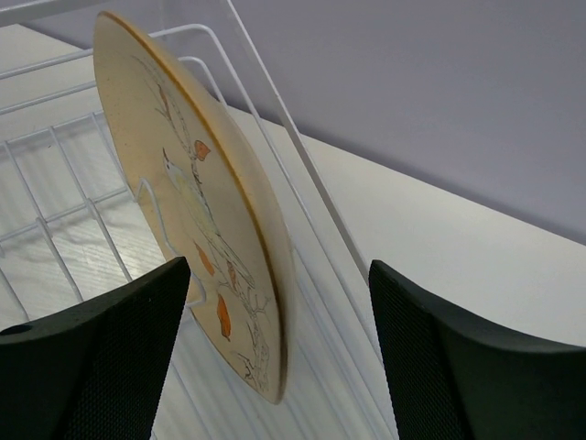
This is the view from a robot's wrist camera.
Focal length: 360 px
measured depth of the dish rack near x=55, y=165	27.0 centimetres
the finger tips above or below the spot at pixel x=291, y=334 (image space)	above
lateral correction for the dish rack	left: 17.6 centimetres
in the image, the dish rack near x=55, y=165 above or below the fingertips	above
